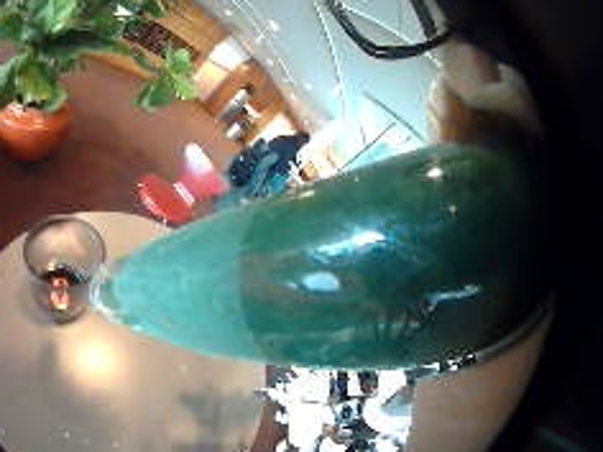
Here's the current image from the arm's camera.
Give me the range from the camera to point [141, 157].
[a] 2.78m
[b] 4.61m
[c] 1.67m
c

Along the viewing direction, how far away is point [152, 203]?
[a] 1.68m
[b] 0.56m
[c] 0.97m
c

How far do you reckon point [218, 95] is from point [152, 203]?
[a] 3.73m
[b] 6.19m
b

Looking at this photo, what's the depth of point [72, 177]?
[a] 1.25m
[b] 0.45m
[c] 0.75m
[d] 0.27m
c

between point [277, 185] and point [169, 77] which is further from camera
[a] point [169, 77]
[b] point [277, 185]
b

